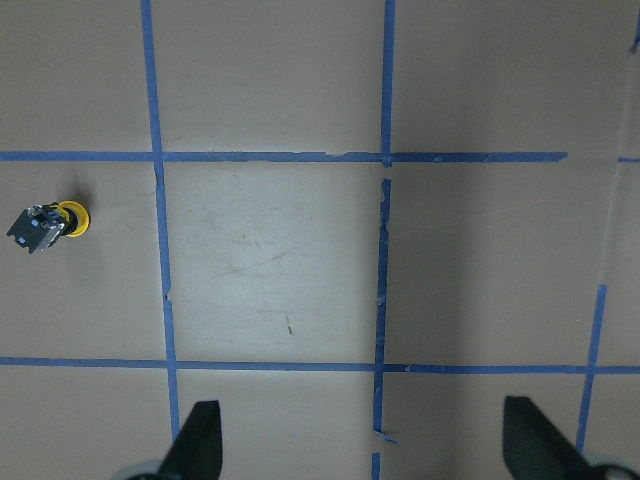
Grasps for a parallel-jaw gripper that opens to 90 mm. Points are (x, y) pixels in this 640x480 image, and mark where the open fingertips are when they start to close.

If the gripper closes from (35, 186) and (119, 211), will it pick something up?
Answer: No

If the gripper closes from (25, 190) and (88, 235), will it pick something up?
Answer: Yes

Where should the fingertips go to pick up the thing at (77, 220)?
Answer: [[37, 193], [63, 253]]

